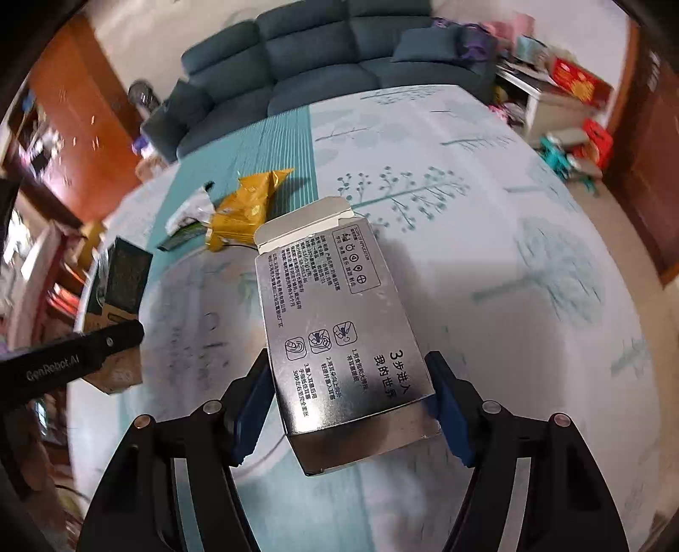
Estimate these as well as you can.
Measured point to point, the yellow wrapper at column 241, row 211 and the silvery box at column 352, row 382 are 15 centimeters apart.
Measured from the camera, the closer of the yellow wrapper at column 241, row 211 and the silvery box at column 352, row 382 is the silvery box.
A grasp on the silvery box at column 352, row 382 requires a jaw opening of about 6 centimeters.
